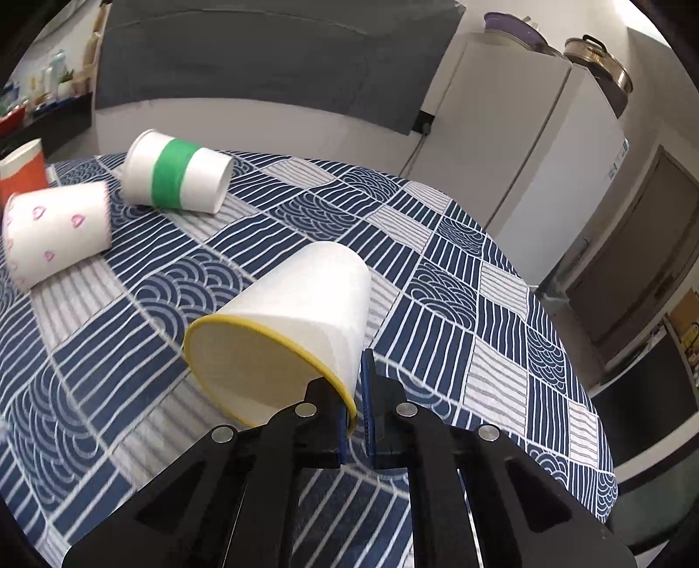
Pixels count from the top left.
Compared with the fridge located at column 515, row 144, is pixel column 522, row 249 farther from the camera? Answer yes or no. Yes.
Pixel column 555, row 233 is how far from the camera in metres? 0.671 metres.
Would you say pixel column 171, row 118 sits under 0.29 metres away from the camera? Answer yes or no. No.
